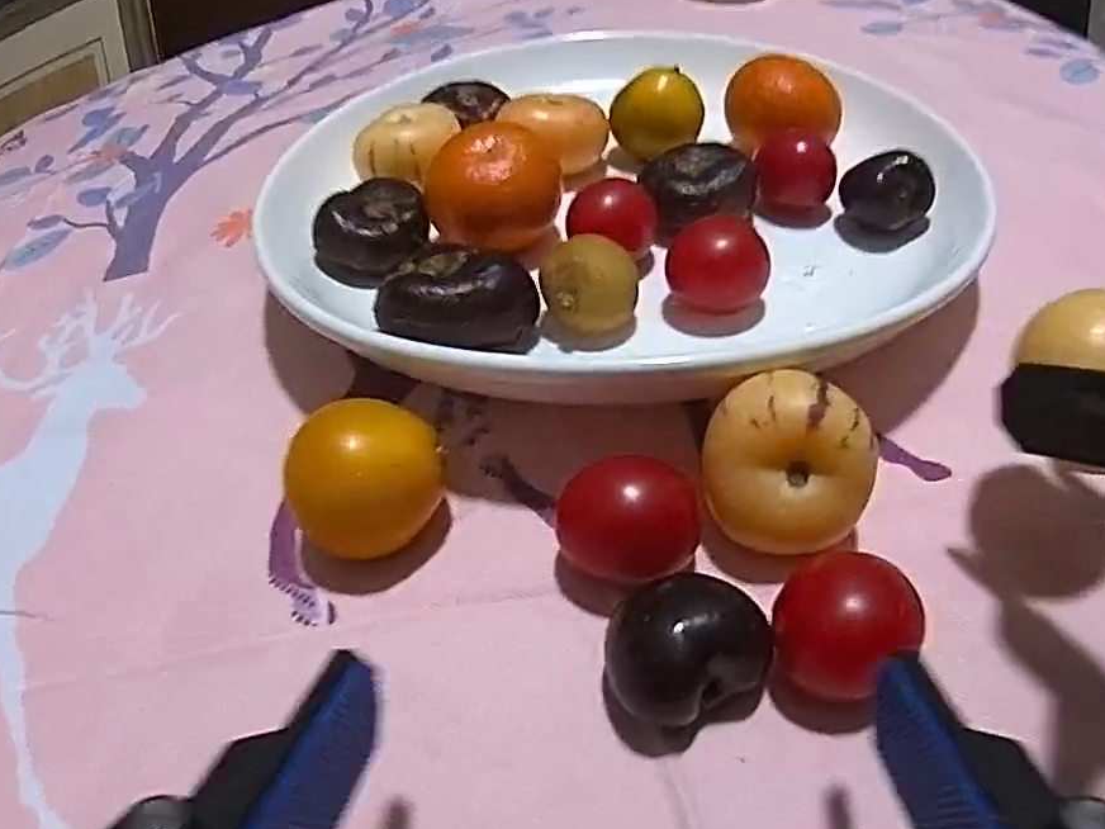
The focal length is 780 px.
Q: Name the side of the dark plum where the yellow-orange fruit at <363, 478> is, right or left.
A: left
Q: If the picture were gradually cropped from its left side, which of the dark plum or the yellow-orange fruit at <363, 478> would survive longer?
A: the dark plum
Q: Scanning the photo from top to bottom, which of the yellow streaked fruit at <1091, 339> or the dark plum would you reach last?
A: the dark plum
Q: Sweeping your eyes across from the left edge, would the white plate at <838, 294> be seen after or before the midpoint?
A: after
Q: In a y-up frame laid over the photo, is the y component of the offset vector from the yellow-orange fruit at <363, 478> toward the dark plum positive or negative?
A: negative
